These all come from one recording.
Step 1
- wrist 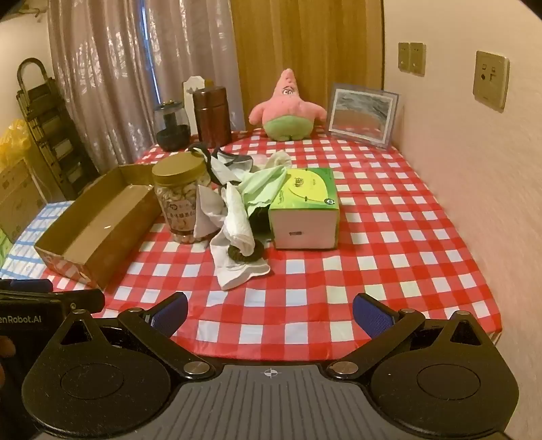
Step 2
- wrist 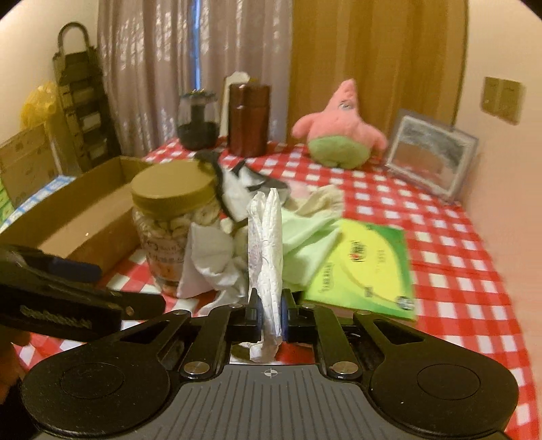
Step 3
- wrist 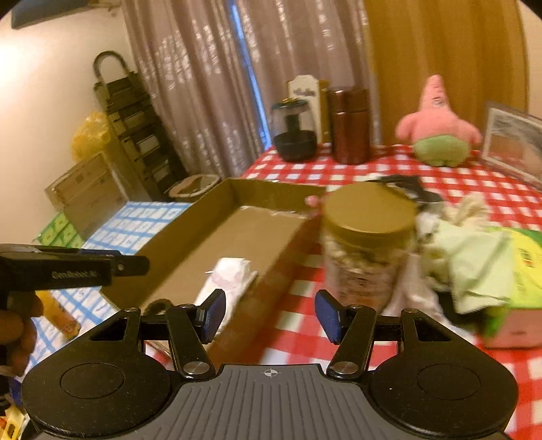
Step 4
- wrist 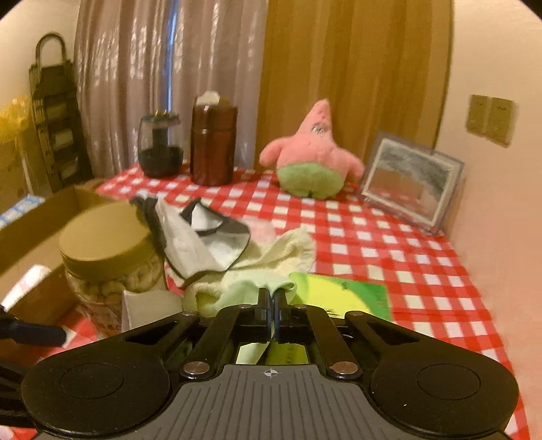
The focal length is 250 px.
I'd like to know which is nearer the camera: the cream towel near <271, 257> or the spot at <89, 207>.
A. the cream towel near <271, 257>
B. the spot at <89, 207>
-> A.
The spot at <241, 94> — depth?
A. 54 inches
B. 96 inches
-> A.
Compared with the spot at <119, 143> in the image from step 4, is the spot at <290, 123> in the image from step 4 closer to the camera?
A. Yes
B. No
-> A.
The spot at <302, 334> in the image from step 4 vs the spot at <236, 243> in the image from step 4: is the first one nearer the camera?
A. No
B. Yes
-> B.
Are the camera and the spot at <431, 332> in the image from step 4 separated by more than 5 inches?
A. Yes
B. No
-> A.
